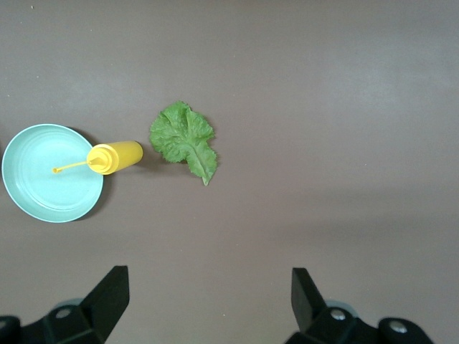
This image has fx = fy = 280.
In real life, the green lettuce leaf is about 14.7cm long.
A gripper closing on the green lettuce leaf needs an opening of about 10.4cm.
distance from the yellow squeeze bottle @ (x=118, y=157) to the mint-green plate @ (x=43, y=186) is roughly 25.7cm
